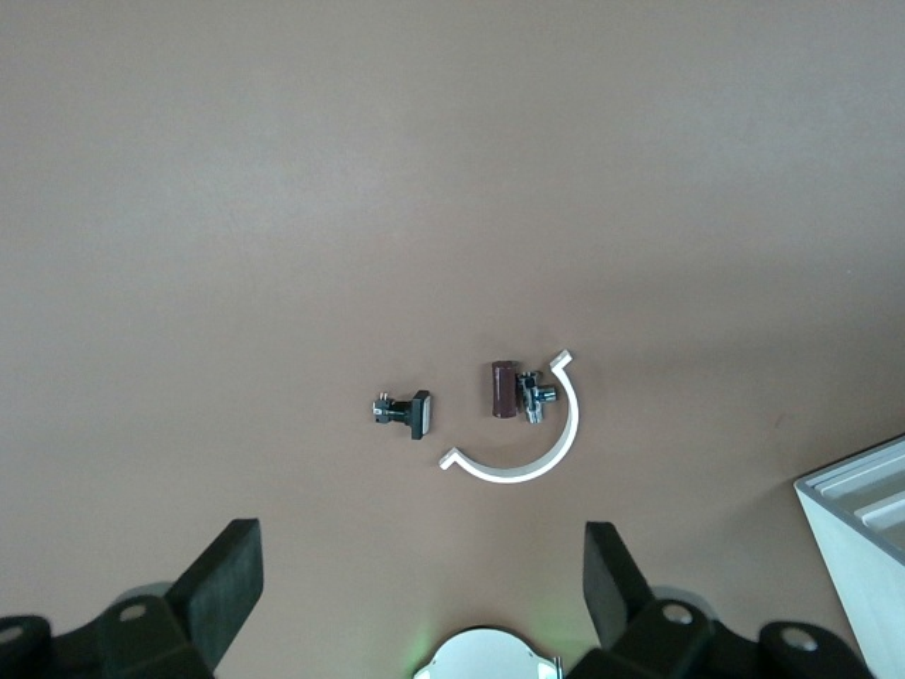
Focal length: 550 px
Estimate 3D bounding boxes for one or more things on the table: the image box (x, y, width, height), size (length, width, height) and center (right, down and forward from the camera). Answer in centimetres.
- dark brown cylinder: [492, 361, 26, 58], [6.0, 2.4, 2.6], [5.8, 5.4, 62.7] cm
- white curved plastic part: [440, 349, 138, 135], [19.8, 9.5, 2.3], [8.6, 11.1, 63.9] cm

